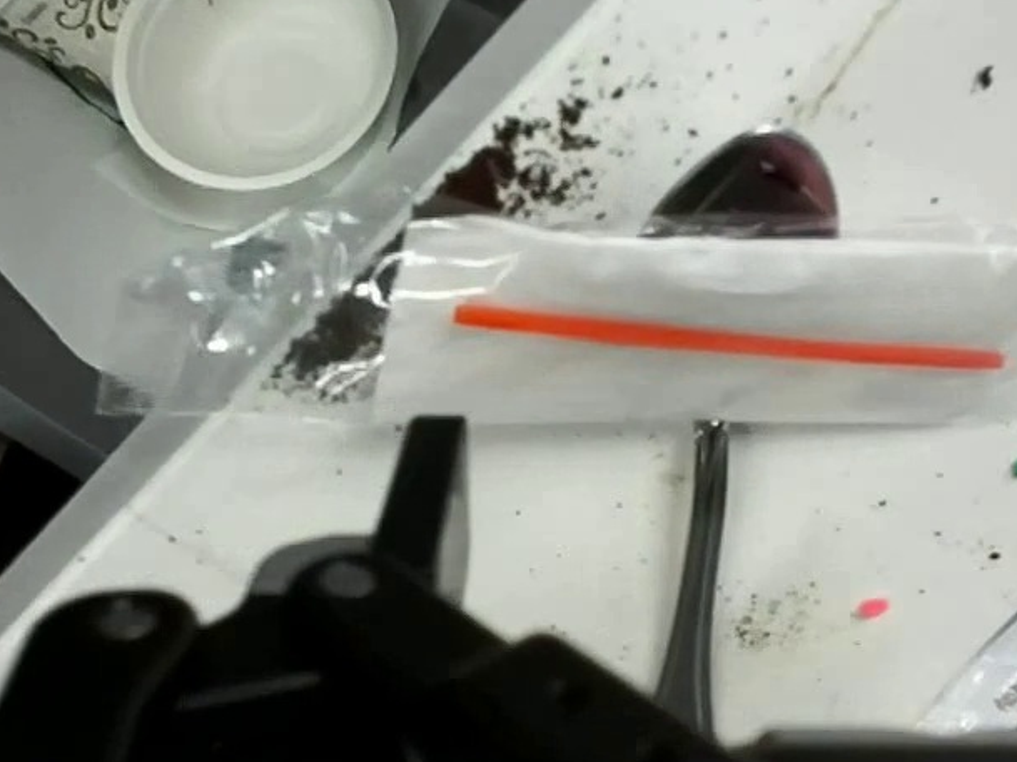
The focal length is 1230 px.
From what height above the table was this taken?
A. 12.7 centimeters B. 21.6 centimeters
B.
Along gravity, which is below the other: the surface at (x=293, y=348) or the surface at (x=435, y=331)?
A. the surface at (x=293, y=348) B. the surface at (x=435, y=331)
A.
